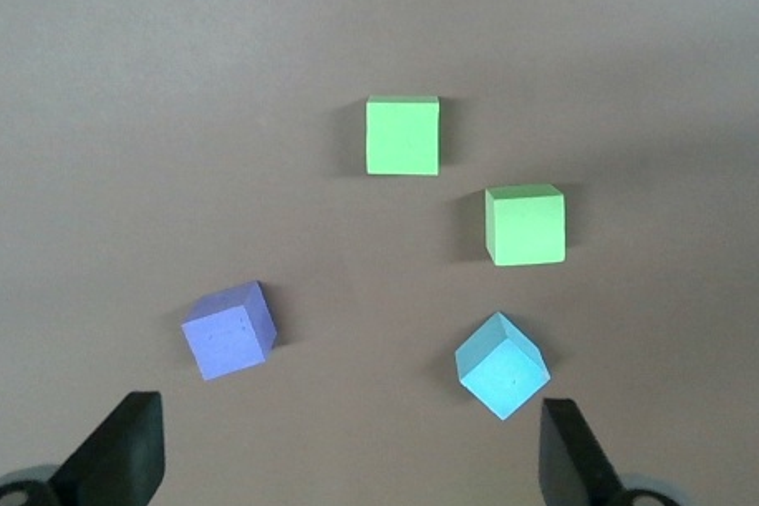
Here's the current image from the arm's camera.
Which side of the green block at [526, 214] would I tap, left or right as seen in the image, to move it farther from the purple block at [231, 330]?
left
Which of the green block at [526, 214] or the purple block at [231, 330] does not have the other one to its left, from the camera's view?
the purple block
